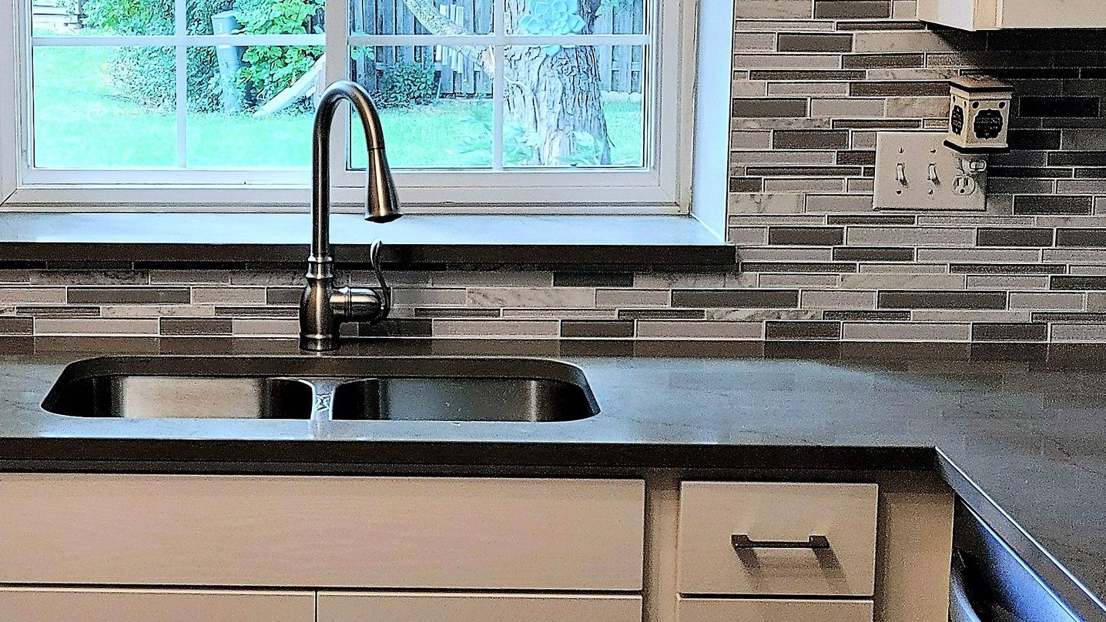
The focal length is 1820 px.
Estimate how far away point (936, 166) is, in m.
2.586
